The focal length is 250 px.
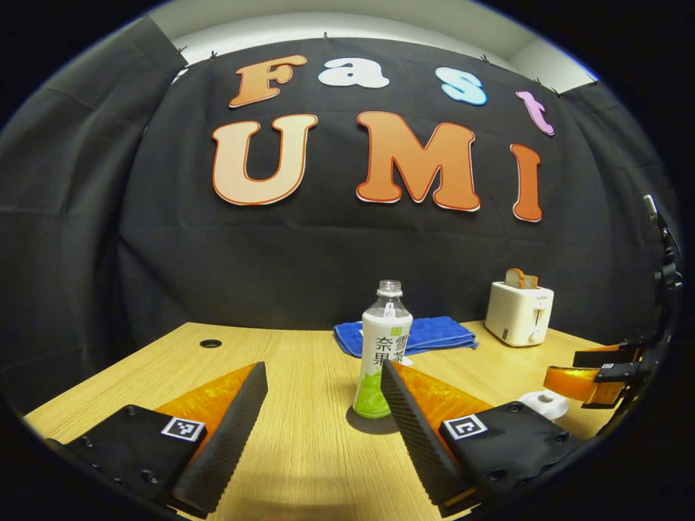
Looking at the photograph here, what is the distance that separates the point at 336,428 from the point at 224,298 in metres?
0.502

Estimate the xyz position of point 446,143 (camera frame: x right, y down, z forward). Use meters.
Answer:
(0.313, -0.405, 0.622)

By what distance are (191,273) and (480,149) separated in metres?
1.007

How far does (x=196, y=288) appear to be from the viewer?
0.592 metres

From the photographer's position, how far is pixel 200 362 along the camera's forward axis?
387 mm

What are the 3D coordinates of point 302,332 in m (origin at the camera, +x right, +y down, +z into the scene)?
(-0.119, 0.222, 0.619)

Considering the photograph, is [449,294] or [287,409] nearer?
[287,409]

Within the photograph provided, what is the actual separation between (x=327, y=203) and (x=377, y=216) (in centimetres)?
13.6

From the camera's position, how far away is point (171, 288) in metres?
0.582

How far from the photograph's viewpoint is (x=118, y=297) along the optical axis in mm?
525

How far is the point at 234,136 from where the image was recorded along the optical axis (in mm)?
567

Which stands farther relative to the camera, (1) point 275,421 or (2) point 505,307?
(2) point 505,307

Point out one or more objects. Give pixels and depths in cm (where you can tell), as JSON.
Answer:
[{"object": "water bottle", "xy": [382, 350]}, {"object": "towel", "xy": [433, 333], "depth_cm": 54.1}, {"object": "lid", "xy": [545, 404]}]

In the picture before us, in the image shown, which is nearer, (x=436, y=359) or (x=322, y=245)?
(x=436, y=359)

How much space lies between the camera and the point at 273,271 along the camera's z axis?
2.009ft

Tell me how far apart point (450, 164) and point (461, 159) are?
5.1 centimetres

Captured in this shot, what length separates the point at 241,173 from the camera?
1.907ft

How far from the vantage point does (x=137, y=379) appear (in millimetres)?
258
